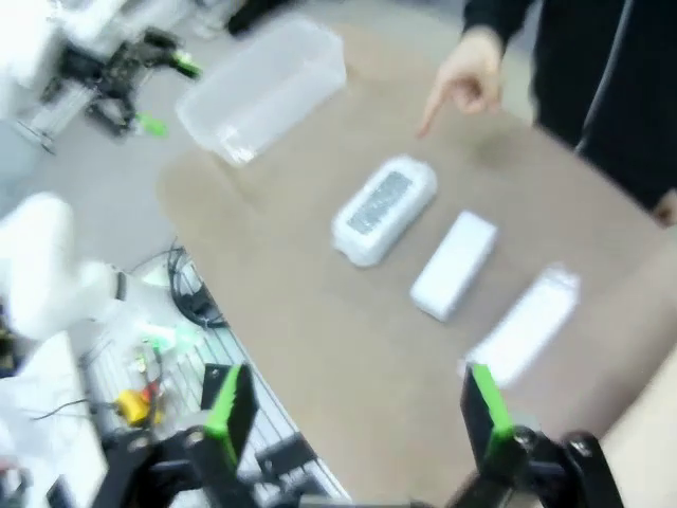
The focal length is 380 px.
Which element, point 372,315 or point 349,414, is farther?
point 372,315

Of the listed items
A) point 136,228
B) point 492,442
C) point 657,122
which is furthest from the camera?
point 136,228

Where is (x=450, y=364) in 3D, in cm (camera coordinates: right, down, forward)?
(14.4, 13.1, 47.3)

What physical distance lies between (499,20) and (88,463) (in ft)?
3.702

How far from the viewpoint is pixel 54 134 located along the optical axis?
2790 mm

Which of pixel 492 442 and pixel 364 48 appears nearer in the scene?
pixel 492 442

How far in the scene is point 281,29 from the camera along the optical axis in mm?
716

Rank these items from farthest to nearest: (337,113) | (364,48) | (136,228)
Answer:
1. (136,228)
2. (364,48)
3. (337,113)

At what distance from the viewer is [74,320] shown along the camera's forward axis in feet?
1.846

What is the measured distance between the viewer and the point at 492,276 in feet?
1.625

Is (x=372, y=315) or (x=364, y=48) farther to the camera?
(x=364, y=48)

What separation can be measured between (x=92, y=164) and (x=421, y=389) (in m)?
2.956

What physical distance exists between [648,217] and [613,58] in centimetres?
24.0

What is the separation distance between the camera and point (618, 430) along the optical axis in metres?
0.278

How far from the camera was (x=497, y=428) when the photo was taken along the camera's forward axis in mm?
93

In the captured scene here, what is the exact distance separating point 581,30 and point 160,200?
2.732 feet

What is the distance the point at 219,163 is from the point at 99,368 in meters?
0.616

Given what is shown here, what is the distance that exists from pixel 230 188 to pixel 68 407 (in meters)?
0.673

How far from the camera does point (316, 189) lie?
635 mm

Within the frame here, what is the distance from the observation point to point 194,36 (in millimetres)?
2736

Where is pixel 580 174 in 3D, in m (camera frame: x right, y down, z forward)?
(0.373, -0.138, 0.502)

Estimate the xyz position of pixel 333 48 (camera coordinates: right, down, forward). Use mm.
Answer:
(-9, -383, 611)

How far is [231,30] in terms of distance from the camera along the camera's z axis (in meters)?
2.480
